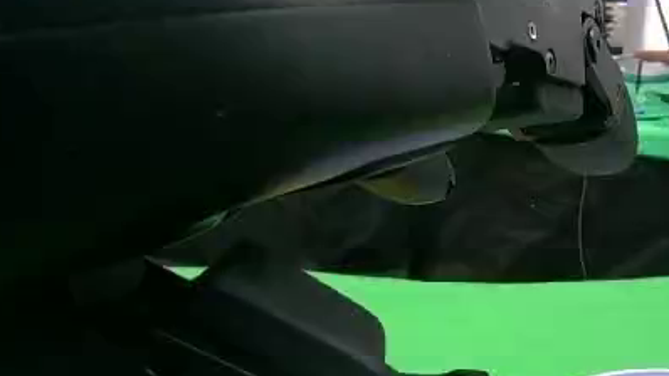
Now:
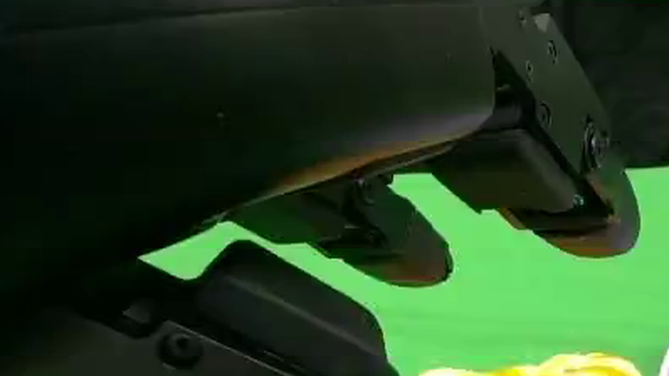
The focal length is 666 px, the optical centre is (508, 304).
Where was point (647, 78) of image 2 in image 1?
[495, 204]
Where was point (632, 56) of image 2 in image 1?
[483, 184]
